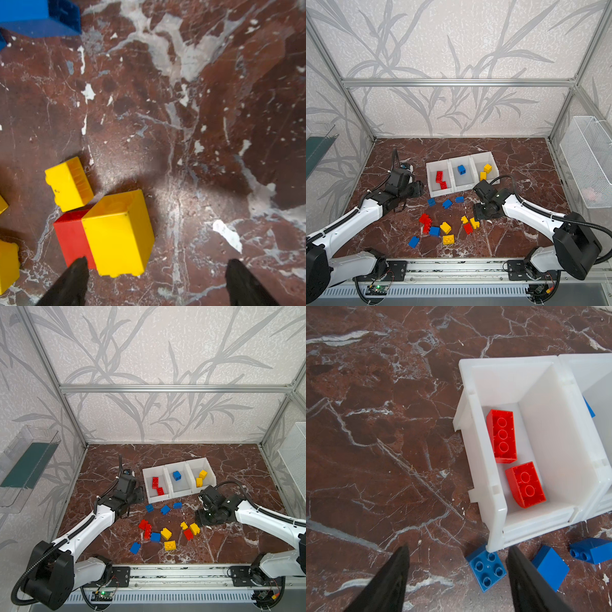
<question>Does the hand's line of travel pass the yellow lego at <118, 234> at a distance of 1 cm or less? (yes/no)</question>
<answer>no</answer>
